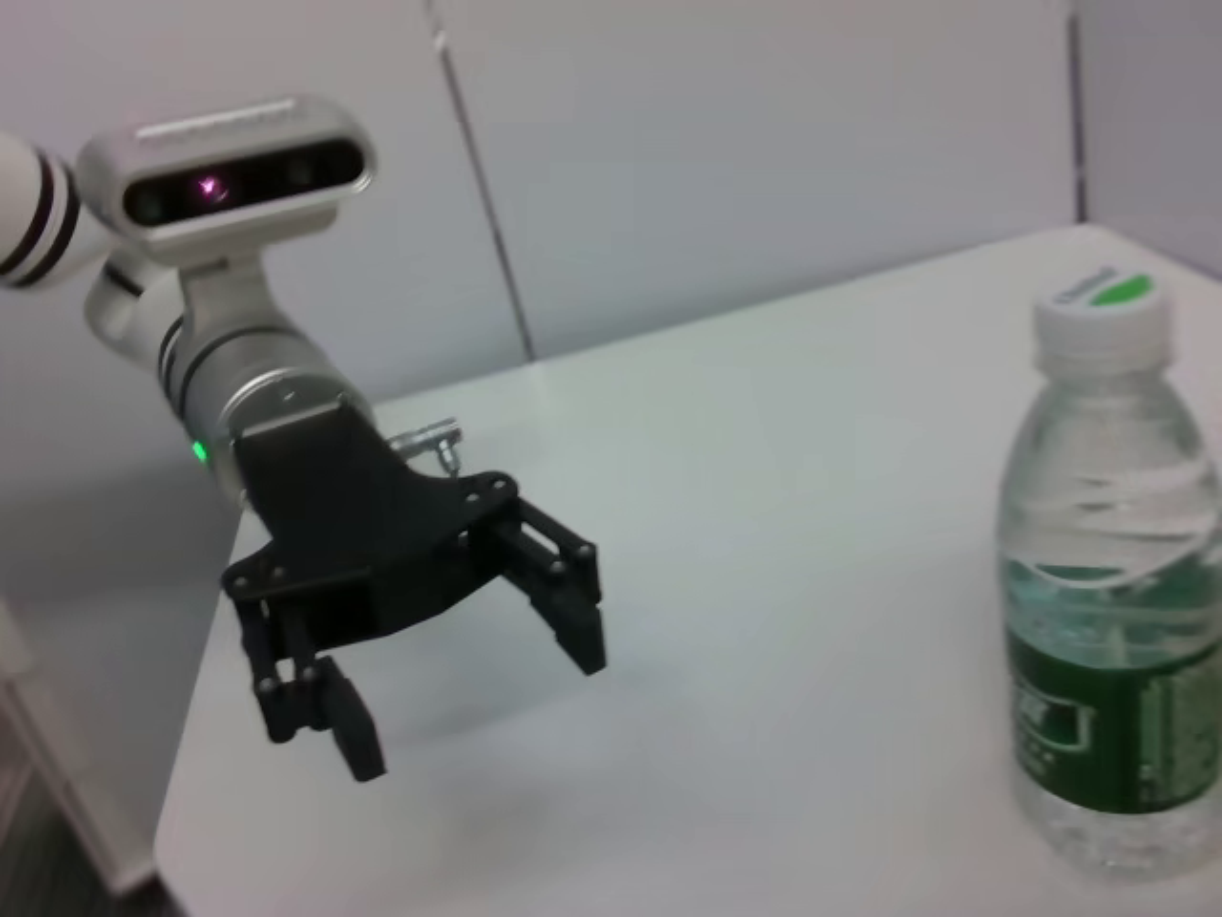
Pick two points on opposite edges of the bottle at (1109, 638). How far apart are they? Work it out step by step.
Physical span ≈ 18.2 cm
Edges: (1109, 262), (1109, 879)
Apparent span = 879 - 262 = 617 px
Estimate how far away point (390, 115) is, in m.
0.742
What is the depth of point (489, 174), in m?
0.767
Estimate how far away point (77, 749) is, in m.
1.325
